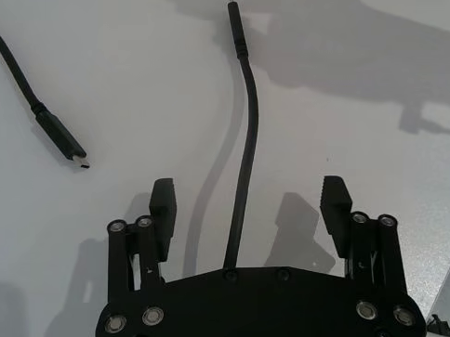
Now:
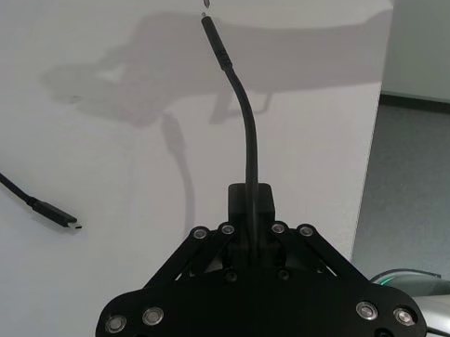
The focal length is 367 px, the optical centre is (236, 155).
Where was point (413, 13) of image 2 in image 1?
out of view
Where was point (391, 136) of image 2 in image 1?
hidden
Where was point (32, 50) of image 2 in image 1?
out of view
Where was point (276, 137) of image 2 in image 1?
[381, 124]
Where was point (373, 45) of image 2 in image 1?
out of view
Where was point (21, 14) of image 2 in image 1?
out of view
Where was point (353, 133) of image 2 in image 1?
out of view
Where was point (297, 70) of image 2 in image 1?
[430, 49]
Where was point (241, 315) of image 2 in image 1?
on the gripper
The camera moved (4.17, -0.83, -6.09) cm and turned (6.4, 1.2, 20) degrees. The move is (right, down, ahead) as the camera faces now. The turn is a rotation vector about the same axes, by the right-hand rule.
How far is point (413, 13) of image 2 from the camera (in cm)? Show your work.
In image 1: out of view, so can't triangulate
Depth ≈ 107.9 cm
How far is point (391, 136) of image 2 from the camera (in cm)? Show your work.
In image 1: hidden, so can't triangulate
Depth ≈ 140.7 cm
